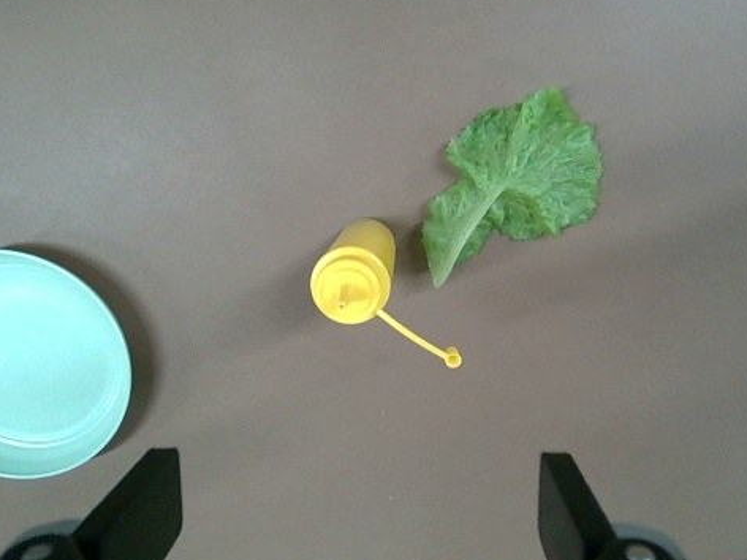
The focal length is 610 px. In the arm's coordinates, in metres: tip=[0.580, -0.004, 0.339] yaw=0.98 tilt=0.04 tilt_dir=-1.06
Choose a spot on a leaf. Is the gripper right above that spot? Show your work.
Leaf: at (530, 158)
Where the gripper would land: (391, 291)
Error right in the image ≈ 0.105 m
Error up in the image ≈ 0.075 m
Image right, in the arm's axes = (cos(yaw), sin(yaw)) = (cos(0.98), sin(0.98)) = (0.557, 0.830)
Image up, in the arm's axes = (-sin(yaw), cos(yaw)) = (-0.830, 0.557)
Move = error right × image right + error up × image up = 0.105 × (0.557, 0.830) + 0.075 × (-0.830, 0.557) = (-0.004, 0.129) m
Goal = tip + move = (0.580, -0.004) + (-0.004, 0.129) = (0.576, 0.125) m
Distance to move = √((-0.004)² + 0.129²) = 0.129 m
Lined up (within 0.02 m)? 0.129 ≥ 0.02, so no
